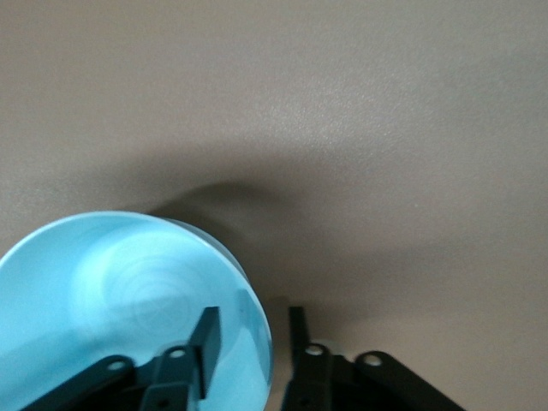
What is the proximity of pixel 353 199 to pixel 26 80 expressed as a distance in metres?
0.17

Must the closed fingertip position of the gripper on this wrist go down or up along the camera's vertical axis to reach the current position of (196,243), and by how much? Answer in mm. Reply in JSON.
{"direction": "up", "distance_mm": 41}

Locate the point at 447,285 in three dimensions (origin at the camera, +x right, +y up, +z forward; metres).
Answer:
(0.089, -0.041, 0.172)

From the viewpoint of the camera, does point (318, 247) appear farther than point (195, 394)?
Yes

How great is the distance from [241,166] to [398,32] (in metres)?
0.10

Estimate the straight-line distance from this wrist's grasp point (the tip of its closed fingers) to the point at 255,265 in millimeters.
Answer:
31

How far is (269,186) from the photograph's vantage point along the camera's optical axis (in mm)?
168

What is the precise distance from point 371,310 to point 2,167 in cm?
20.4

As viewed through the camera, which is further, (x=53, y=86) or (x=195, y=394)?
(x=53, y=86)

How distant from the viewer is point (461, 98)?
0.16 m

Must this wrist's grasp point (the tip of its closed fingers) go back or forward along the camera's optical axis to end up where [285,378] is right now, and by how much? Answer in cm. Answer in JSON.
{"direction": "forward", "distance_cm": 2.1}

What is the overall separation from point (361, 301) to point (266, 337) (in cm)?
6.1

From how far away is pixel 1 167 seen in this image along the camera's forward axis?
16.7cm

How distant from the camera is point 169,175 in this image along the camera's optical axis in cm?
16.7

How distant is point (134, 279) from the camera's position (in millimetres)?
175

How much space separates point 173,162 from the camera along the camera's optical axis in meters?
0.17

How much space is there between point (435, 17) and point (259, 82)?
88 millimetres

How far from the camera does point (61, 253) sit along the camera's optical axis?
0.496ft

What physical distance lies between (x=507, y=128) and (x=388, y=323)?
11.5 centimetres

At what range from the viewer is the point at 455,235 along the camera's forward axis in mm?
168

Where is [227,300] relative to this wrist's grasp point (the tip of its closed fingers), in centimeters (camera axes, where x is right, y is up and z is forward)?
(-1.5, 1.1, 1.1)

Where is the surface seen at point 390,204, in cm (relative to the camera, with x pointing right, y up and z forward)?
(5.7, 0.1, 16.7)

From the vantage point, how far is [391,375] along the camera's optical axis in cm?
10.2

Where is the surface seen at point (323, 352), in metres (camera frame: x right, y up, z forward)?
(0.017, -0.051, 0.116)

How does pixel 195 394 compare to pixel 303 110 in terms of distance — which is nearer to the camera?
pixel 195 394
